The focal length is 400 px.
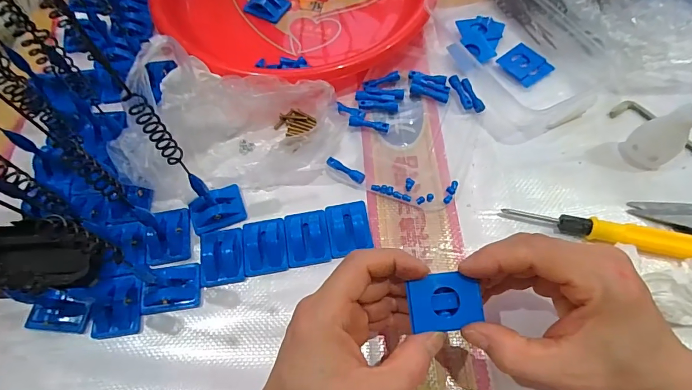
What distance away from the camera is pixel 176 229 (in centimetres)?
31.9

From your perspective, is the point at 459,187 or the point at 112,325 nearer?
the point at 112,325

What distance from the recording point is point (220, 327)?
296mm

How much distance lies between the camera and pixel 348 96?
1.273 feet

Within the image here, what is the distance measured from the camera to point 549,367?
0.212 meters

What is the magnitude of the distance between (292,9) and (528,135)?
28.1 cm

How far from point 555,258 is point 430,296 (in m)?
0.072

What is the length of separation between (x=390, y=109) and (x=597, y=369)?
25.5 centimetres

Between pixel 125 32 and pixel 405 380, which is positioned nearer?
pixel 405 380

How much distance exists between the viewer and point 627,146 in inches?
13.49

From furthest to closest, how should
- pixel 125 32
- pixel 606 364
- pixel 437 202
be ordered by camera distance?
pixel 125 32 → pixel 437 202 → pixel 606 364

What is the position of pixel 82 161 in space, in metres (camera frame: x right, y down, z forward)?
(-0.230, -0.029, 0.348)

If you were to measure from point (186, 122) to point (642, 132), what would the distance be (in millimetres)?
384

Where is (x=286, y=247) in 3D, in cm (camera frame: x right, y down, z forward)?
(-4.7, 4.1, 31.2)

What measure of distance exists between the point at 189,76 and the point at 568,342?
1.113 ft

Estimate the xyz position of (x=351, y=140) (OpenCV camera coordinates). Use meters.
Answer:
(0.005, -0.051, 0.365)

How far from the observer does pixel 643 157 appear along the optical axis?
1.103ft

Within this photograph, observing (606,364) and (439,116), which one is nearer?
(606,364)

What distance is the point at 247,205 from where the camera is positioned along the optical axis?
1.120 feet

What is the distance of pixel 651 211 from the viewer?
32.1cm

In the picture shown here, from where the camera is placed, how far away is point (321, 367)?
0.681 ft

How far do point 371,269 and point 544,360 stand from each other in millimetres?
104

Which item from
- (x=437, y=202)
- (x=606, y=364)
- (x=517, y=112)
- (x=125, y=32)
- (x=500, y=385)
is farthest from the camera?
(x=125, y=32)
